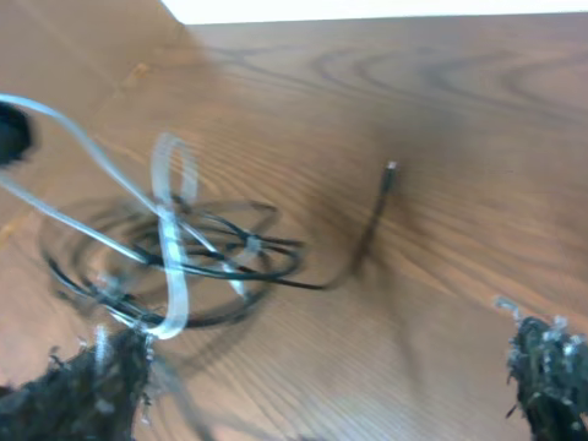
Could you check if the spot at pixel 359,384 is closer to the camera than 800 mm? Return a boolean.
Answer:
true
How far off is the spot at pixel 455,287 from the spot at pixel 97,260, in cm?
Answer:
around 54.0 cm
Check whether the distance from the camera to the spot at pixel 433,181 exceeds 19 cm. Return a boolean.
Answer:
true
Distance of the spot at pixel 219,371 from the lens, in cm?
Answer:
around 42.4 cm
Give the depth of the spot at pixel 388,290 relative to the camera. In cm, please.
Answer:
around 37.0 cm
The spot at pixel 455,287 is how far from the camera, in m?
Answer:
around 0.340 m
